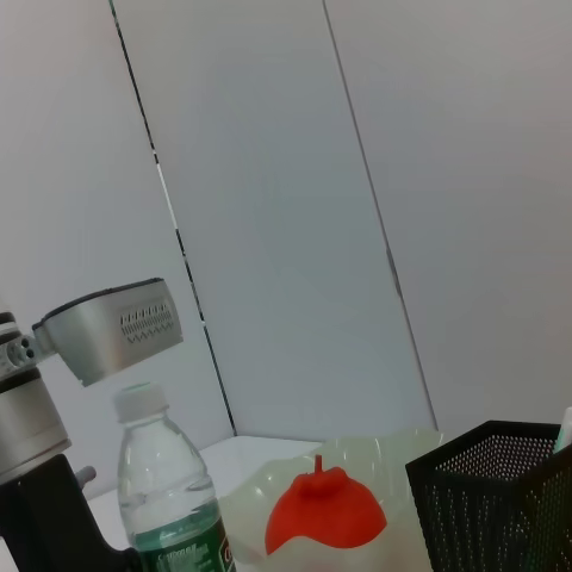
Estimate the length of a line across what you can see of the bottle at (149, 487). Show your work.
Real size ≈ 5.6 cm
Opposite edges: (118, 496), (207, 472)
Apparent size = √((207 - 118)² + (496 - 472)²) = 92 px
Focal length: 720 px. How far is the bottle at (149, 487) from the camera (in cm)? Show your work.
Depth = focal length · real size / apparent size = 720 · 5.6 / 92 = 43.8 cm
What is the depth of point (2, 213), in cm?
89.1
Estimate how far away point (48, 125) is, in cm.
93.6
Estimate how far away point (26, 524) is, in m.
0.393
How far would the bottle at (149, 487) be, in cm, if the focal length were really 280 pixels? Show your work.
Depth = focal length · real size / apparent size = 280 · 5.6 / 92 = 17.0 cm
